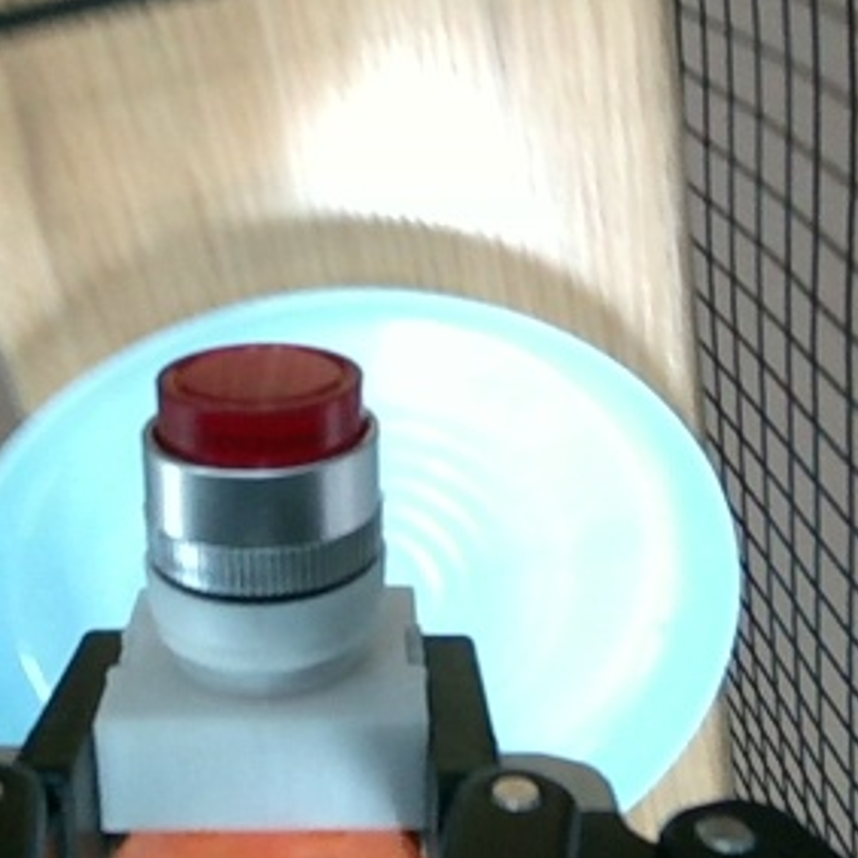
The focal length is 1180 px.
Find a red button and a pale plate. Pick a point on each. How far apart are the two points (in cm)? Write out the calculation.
Red button: at (241, 406), depth ≈ 12.3 cm
Pale plate: at (561, 527), depth ≈ 28.6 cm
Difference in the image plane ≈ 7.7 cm
Depth difference = 28.6 − 12.3 = 16.3 cm
Distance = √(difference in the image plane² + depth difference²) = √(7.7² + 16.3²) = 18.0 cm
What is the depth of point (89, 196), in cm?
24.3
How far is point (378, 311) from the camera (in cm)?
24.9
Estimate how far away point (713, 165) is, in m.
0.423
